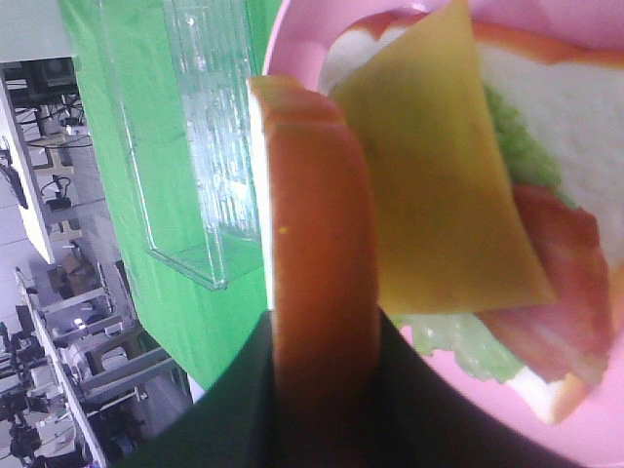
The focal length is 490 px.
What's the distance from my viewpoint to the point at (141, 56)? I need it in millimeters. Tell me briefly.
Seen from the camera, the point at (141, 56) lies at a depth of 389 millimeters.
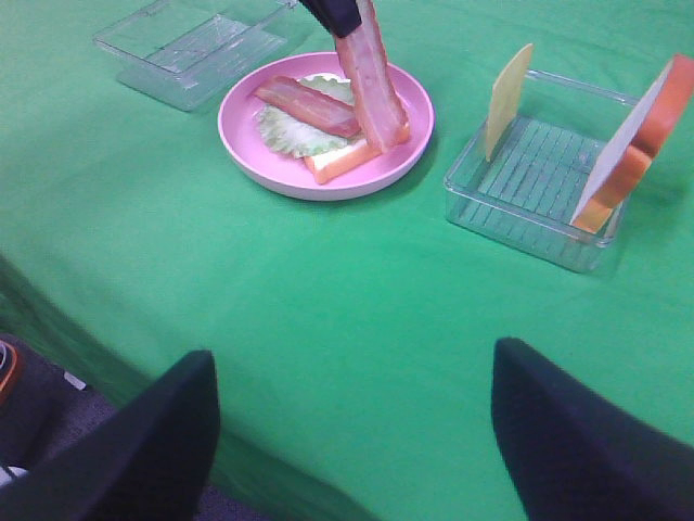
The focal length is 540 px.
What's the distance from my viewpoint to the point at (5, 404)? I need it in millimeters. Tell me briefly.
Seen from the camera, the point at (5, 404) lies at a depth of 894 millimeters.
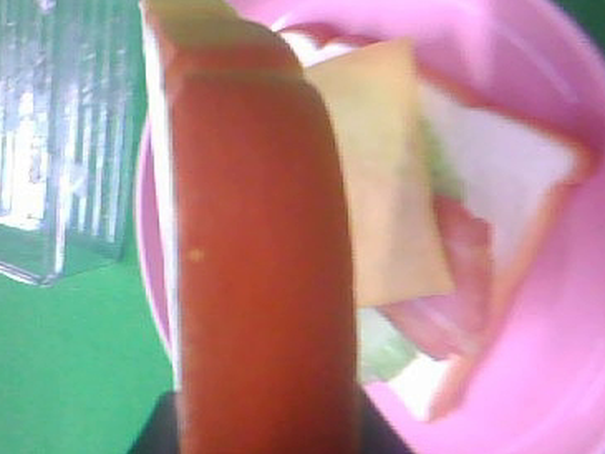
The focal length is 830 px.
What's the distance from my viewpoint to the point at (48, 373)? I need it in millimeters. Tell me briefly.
Seen from the camera, the point at (48, 373) lies at a depth of 456 millimeters.
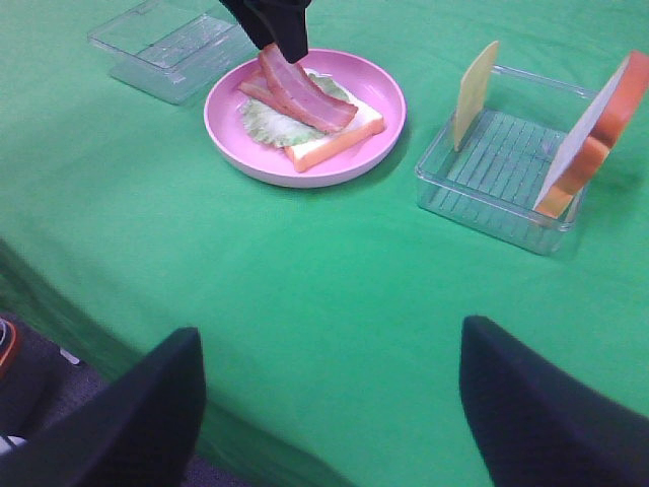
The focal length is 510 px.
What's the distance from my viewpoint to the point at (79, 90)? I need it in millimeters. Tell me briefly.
Seen from the camera, the point at (79, 90) lies at a depth of 581 millimeters.
